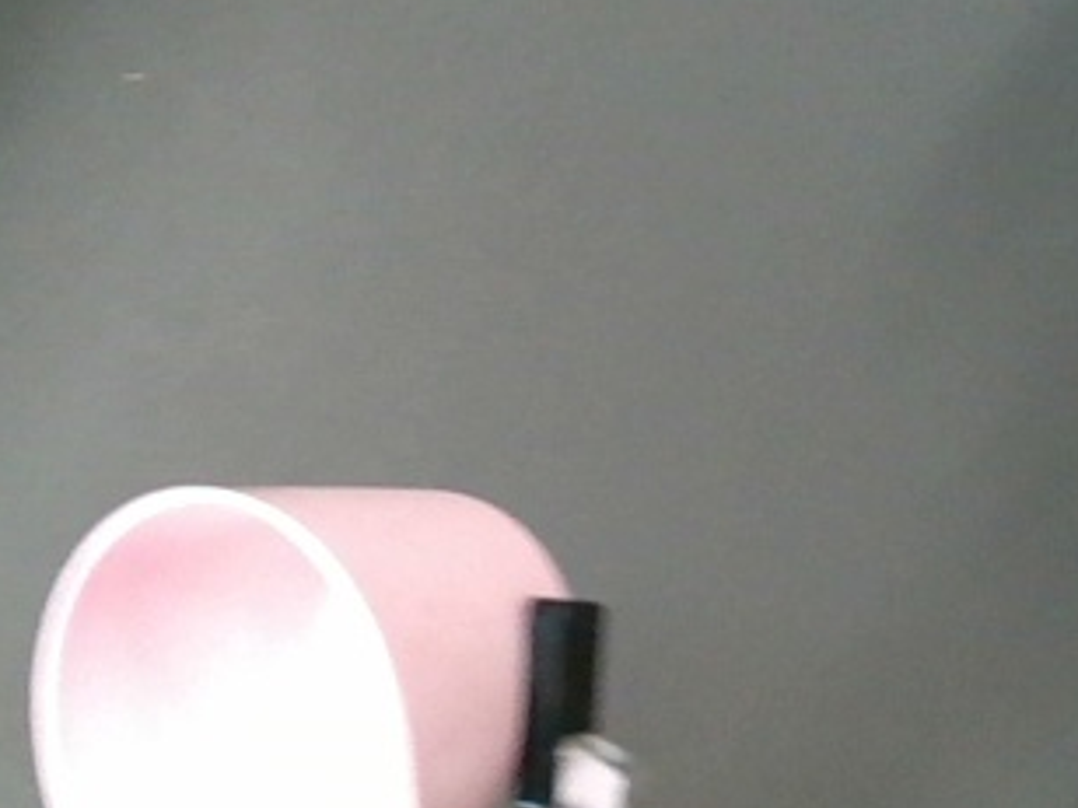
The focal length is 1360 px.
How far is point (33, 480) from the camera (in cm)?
71.6
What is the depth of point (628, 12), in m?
0.582
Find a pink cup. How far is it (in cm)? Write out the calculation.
Pixel: (292, 739)
Opposite edges: (34, 668), (503, 798)
Span in pixels = sqrt((503 - 34)**2 + (798 - 668)**2) = 487 px
Physical span ~ 8.8 cm
Depth = focal length * physical span / span in pixels = 1360 * 8.8 / 487 = 24.6 cm
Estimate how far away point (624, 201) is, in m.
0.613
